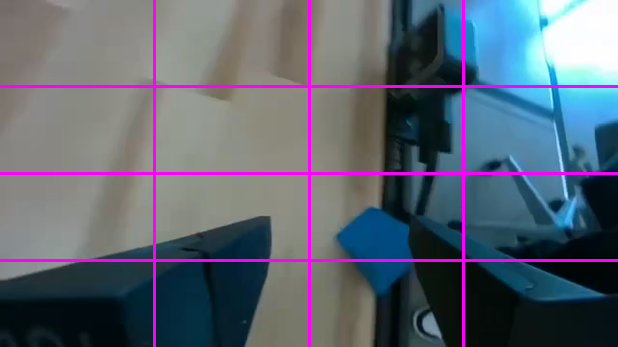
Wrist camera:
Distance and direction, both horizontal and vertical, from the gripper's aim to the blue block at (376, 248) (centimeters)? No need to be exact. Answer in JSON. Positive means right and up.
{"right_cm": 2, "up_cm": -4}

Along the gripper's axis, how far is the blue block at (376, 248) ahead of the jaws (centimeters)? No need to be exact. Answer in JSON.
{"value_cm": 5}

